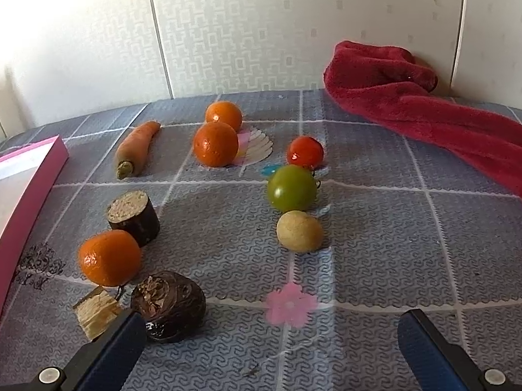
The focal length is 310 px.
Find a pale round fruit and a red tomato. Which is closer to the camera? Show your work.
Pale round fruit: at (299, 231), depth ≈ 18.1 cm
Red tomato: at (305, 151), depth ≈ 23.9 cm
Comparison: 18.1 < 23.9
Answer: pale round fruit
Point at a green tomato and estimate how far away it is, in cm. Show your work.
Location: (292, 188)
Edges: (266, 190), (317, 186)
Span in pixels = √((317 - 266)² + (190 - 186)²) = 51 px
Real span ≈ 3.5 cm
Distance = focal length · real span / span in pixels = 310 · 3.5 / 51 = 21.3 cm
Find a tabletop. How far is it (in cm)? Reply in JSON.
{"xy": [378, 251], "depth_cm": 19.1}
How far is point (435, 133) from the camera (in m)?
0.245
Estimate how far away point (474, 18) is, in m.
0.272
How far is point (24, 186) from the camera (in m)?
0.278
